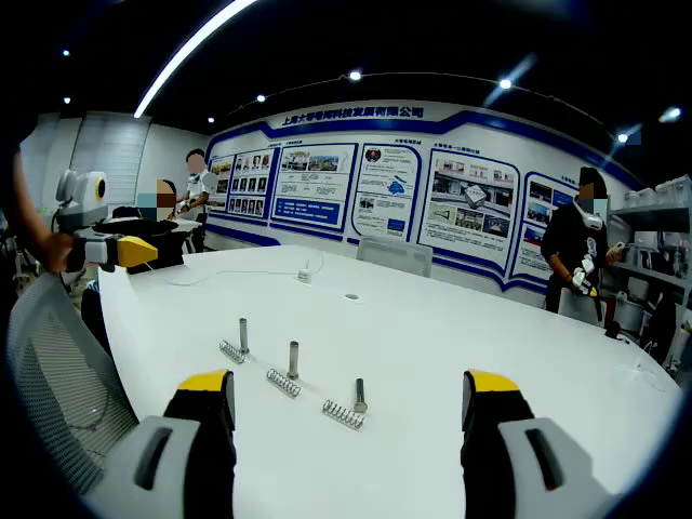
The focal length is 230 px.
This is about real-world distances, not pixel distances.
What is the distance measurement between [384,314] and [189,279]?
56.0 cm

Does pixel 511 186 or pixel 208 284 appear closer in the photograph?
pixel 208 284

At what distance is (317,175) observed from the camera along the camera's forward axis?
103.66 inches

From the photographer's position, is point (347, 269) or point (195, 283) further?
point (347, 269)

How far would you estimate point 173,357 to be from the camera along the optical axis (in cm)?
24.4

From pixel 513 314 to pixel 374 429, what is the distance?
2.589 feet

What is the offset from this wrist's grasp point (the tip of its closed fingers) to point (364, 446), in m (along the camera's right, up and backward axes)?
(0.012, -0.129, -0.064)

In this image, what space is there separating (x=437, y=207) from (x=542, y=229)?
113.6 cm

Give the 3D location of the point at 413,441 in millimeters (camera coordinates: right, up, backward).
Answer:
(73, -198, -197)

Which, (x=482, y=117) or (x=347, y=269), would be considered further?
(x=482, y=117)

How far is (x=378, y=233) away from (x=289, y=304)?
6.466 feet

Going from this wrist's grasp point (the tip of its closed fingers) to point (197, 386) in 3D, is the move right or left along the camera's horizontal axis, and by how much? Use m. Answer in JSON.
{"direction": "left", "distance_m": 0.097}

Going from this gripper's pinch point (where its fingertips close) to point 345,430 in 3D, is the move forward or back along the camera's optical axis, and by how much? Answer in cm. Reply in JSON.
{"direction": "forward", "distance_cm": 8.4}

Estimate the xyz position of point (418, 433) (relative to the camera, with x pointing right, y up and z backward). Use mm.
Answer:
(82, -197, -211)

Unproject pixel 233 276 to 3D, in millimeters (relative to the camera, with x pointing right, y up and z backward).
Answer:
(-365, -26, -647)

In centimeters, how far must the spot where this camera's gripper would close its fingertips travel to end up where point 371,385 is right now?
20.6

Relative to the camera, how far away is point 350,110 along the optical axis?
7.645 ft

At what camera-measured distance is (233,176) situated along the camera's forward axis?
337.3 cm

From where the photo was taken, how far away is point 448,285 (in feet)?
3.368

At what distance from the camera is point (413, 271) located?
49.51 inches

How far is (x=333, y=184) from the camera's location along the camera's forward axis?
2552 millimetres

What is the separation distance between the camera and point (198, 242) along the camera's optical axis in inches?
92.20

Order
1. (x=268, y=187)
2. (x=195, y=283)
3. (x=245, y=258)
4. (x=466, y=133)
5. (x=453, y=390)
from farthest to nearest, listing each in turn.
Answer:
(x=268, y=187)
(x=466, y=133)
(x=245, y=258)
(x=195, y=283)
(x=453, y=390)

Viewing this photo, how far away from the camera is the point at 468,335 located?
0.497m

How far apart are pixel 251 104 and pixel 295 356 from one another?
4.340 m

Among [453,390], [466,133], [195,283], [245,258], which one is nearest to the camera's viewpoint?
[453,390]

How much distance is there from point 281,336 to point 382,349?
186 millimetres
